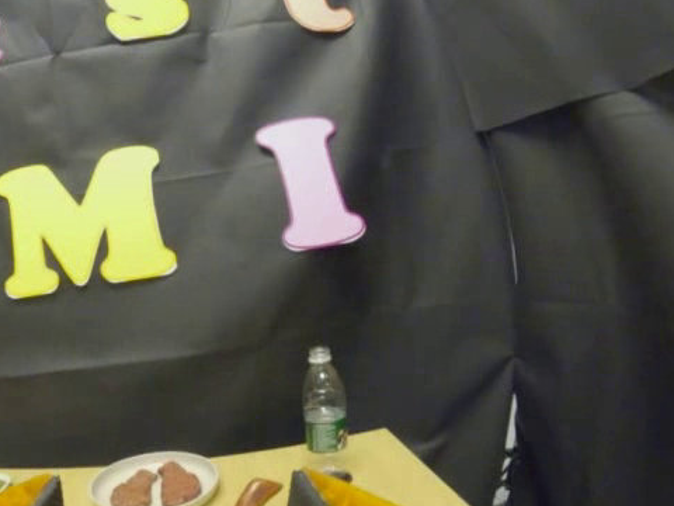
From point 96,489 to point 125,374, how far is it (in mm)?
275

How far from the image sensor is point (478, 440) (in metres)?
0.950

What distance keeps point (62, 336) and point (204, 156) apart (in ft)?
1.567

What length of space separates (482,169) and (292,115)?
437 millimetres

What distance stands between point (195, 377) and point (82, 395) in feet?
0.723

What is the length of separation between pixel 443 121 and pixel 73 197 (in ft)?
2.634

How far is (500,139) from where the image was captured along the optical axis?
3.060 feet

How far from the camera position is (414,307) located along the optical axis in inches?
36.40

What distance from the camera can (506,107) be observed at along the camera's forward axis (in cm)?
88.6

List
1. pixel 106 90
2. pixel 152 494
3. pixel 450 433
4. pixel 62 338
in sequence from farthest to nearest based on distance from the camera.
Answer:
pixel 450 433 → pixel 106 90 → pixel 62 338 → pixel 152 494

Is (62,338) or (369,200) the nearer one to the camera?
(62,338)

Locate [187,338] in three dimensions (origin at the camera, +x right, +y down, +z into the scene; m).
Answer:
(-0.267, 0.175, 0.775)

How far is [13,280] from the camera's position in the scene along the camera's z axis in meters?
0.684

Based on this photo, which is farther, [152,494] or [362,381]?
[362,381]

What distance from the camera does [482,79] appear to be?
0.925 meters

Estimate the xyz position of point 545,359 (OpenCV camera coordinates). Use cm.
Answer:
(46.6, 22.3, 86.8)

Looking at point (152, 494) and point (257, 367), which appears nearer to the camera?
point (152, 494)

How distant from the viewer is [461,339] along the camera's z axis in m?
0.945

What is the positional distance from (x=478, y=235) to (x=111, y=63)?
867mm

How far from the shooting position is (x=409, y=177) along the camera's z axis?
945mm

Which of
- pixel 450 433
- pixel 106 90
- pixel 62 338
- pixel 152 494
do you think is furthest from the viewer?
pixel 450 433

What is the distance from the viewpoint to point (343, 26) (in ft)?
3.123

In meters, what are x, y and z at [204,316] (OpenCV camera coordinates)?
(-0.238, 0.131, 0.789)
